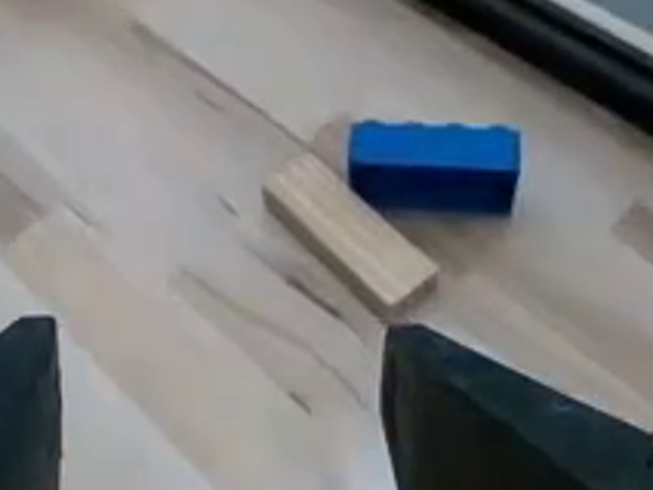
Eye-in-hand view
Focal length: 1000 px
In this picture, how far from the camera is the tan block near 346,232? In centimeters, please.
The tan block near 346,232 appears at a camera distance of 39.9 cm.
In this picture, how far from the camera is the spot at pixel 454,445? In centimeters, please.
The spot at pixel 454,445 appears at a camera distance of 9.1 cm.
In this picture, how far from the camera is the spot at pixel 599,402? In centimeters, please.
The spot at pixel 599,402 appears at a camera distance of 37.8 cm.
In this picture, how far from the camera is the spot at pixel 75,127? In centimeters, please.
The spot at pixel 75,127 appears at a camera distance of 44.9 cm.
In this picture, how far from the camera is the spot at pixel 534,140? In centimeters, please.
The spot at pixel 534,140 appears at a camera distance of 43.6 cm.
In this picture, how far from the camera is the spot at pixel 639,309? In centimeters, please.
The spot at pixel 639,309 appears at a camera distance of 39.6 cm.
